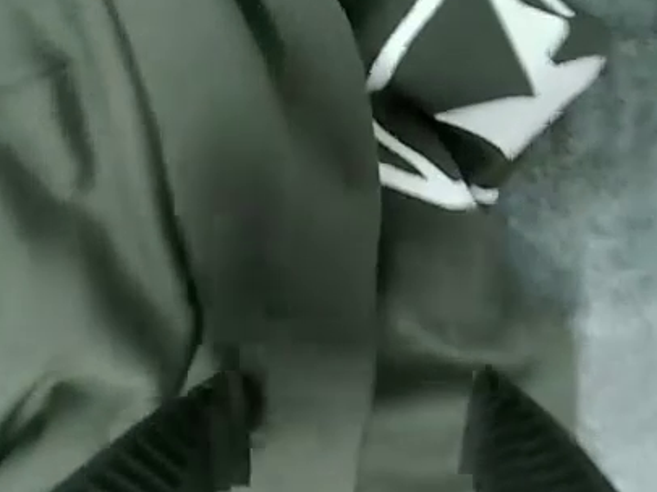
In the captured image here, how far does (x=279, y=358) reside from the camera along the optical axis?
12.0cm

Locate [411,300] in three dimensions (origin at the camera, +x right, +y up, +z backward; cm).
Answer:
(1.6, -1.0, -13.9)

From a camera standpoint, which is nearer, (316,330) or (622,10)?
(316,330)

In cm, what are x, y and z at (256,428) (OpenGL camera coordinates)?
(-1.2, -3.1, -12.2)

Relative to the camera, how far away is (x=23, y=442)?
12.8 cm

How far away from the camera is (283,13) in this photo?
4.37 inches

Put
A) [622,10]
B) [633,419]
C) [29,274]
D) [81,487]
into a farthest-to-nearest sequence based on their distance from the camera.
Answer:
[633,419]
[622,10]
[29,274]
[81,487]

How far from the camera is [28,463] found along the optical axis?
126 millimetres

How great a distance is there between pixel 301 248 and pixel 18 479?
6.7cm

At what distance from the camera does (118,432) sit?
123 mm

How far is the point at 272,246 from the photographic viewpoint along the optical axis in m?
0.115

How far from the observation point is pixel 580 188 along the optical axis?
15.2cm

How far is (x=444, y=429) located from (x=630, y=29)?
84 millimetres

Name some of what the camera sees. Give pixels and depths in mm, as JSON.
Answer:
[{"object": "dark green shirt", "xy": [99, 170], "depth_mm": 118}]

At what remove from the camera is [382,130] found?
5.02 inches

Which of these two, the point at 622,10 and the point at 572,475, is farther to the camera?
the point at 622,10

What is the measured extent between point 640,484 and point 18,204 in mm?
144

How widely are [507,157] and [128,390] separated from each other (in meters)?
0.080
